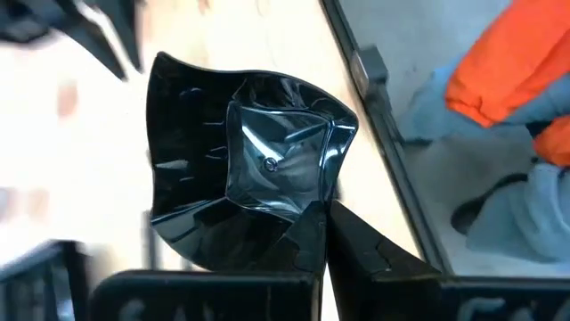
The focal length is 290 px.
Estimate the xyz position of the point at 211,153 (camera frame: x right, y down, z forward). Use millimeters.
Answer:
(-37, -5, 139)

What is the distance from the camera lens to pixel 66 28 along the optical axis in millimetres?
267

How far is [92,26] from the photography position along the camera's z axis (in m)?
0.277

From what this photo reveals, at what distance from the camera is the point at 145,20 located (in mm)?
497

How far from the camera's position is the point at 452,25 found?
129.4 centimetres

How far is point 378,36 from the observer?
1.340 m

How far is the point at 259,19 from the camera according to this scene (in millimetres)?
456

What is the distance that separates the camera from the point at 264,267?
5.8 centimetres

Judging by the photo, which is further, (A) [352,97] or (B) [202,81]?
(A) [352,97]

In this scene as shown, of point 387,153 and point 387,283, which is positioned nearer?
point 387,283

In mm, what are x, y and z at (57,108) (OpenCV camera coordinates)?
(-378, -91, 469)

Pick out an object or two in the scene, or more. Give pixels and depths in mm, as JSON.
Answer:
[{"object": "wavy-rimmed black plate", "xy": [259, 179], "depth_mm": 133}]

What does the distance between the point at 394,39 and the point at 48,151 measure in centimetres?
134.8

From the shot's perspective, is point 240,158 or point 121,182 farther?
point 121,182

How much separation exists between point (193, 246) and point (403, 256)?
9.4 cm

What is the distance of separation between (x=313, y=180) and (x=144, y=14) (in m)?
0.533

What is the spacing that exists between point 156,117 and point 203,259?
0.070 m

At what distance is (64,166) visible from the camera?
16.94 inches
